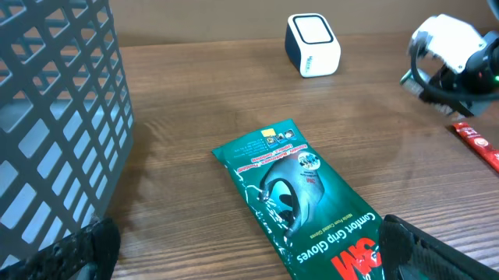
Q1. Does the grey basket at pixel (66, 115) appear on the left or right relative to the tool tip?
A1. left

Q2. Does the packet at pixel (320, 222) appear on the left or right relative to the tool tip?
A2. right

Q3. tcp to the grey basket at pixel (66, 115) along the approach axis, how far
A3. 111 mm

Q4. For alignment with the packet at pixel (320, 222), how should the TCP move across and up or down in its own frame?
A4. right: 80 mm, down: 139 mm

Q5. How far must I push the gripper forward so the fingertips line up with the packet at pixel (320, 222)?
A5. 147 mm

